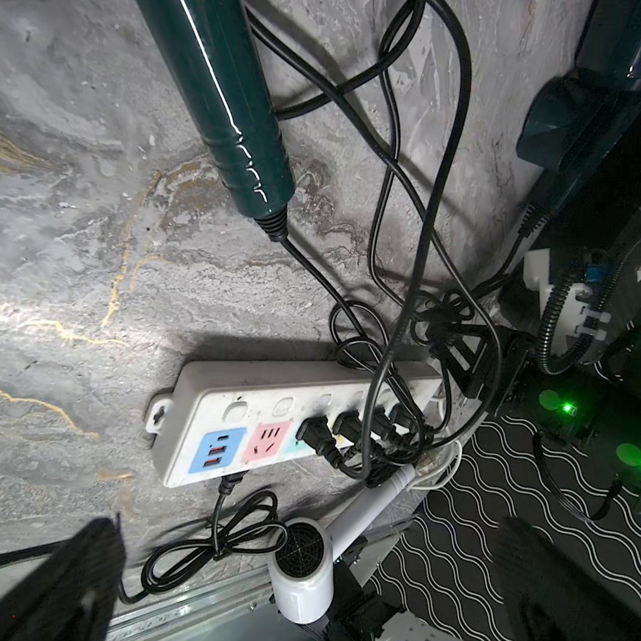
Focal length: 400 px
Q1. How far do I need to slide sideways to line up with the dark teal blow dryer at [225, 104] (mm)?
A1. Roughly 32 millimeters to the left.

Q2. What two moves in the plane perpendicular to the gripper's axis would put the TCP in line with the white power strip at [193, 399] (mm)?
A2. Move the gripper 69 millimeters to the left and 59 millimeters down.

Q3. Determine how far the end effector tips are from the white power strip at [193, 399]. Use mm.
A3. 156 millimeters from the fingertips.

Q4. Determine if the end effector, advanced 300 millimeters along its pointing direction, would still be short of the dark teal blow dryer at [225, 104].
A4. no

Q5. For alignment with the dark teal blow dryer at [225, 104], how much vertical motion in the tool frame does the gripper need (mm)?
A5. Roughly 87 millimeters up.

